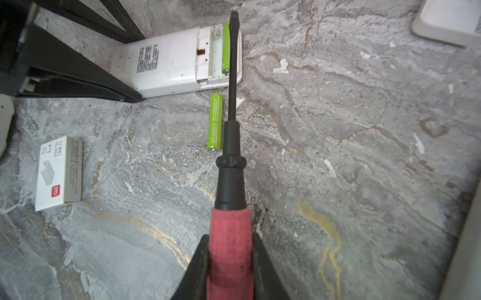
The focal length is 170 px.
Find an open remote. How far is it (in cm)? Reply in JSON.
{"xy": [168, 60], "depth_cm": 14.4}
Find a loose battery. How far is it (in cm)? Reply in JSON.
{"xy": [216, 121], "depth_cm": 13.1}
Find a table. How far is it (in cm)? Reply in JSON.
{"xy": [364, 156], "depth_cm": 11.2}
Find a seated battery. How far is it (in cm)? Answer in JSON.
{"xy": [224, 51], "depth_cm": 13.9}
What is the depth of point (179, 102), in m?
0.15
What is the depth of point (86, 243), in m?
0.14
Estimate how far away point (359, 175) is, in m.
0.11
